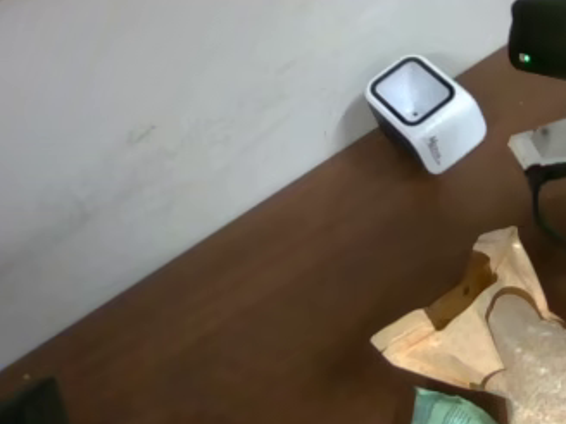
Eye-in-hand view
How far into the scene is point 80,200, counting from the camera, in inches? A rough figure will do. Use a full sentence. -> In camera coordinates, point 80,200 has a depth of 27 inches.
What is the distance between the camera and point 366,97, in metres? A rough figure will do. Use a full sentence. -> Measured from the camera, point 366,97 is 0.66 metres away.
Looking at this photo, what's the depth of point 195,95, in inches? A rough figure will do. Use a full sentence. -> The z-distance from the camera to point 195,95 is 26 inches.
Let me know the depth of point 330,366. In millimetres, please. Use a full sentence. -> In this image, the depth of point 330,366 is roughly 545 millimetres.
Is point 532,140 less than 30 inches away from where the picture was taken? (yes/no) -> yes
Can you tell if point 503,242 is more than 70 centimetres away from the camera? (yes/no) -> no
